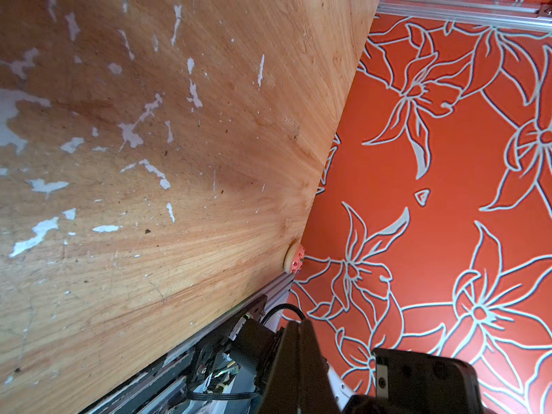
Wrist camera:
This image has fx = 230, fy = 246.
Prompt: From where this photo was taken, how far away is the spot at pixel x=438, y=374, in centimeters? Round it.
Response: Approx. 13 cm.

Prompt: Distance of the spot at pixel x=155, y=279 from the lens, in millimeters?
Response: Approx. 212 mm.

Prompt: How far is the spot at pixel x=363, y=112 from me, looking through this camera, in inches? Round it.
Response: Approx. 25 in.

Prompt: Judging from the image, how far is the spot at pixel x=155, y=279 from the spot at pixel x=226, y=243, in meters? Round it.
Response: Approx. 0.09 m.

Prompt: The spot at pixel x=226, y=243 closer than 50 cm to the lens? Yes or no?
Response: Yes.

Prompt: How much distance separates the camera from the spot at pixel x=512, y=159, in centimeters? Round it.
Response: Approx. 49 cm.

